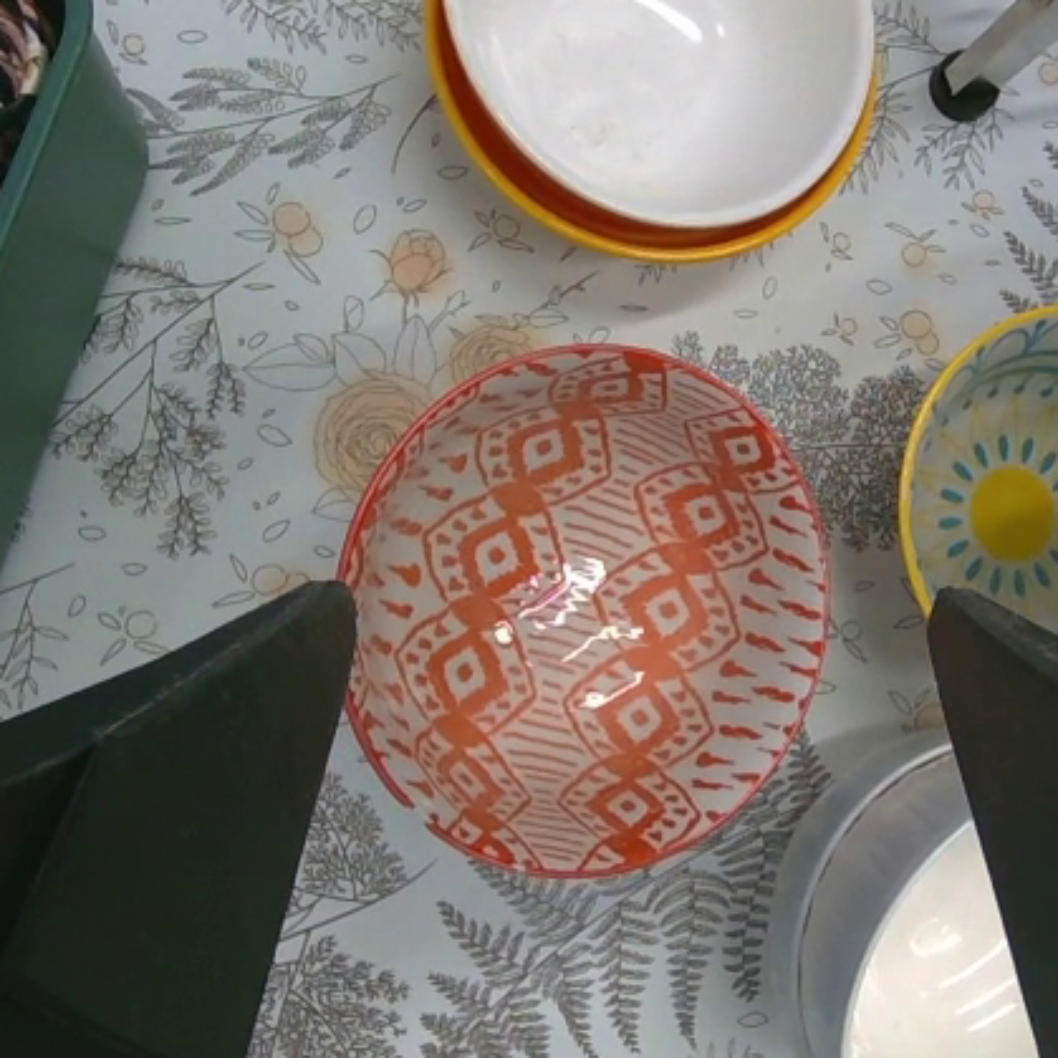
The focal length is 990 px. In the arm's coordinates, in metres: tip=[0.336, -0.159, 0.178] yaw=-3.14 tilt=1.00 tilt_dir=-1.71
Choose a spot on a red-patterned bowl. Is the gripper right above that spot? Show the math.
Red-patterned bowl: at (582, 569)
Where the gripper would land: (546, 603)
Offset right in the image ≈ 0.010 m
Offset up in the image ≈ 0.009 m
Image right, in the arm's axes = (cos(yaw), sin(yaw)) = (cos(-3.14), sin(-3.14)) = (-1.000, -0.002)
Image up, in the arm's axes = (-sin(yaw), cos(yaw)) = (0.002, -1.000)
Move = offset right × image right + offset up × image up = 0.010 × (-1.000, -0.002) + 0.009 × (0.002, -1.000) = (-0.010, -0.009) m
Target = tip + move = (0.336, -0.159) + (-0.010, -0.009) = (0.326, -0.168) m
Distance to move = √((-0.010)² + (-0.009)²) = 0.013 m
Lined up (within 0.02 m)? 0.013 < 0.02, so yes
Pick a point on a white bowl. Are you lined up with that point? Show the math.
White bowl: at (660, 31)
Where the gripper would land: (546, 603)
Offset right in the image ≈ 0.032 m
Offset up in the image ≈ 0.170 m
Image right, in the arm's axes = (cos(yaw), sin(yaw)) = (cos(-3.14), sin(-3.14)) = (-1.000, -0.002)
Image up, in the arm's axes = (-sin(yaw), cos(yaw)) = (0.002, -1.000)
Move = offset right × image right + offset up × image up = 0.032 × (-1.000, -0.002) + 0.170 × (0.002, -1.000) = (-0.032, -0.170) m
Target = tip + move = (0.336, -0.159) + (-0.032, -0.170) = (0.304, -0.329) m
Distance to move = √((-0.032)² + (-0.170)²) = 0.173 m
Lined up (within 0.02 m)? 0.173 ≥ 0.02, so no
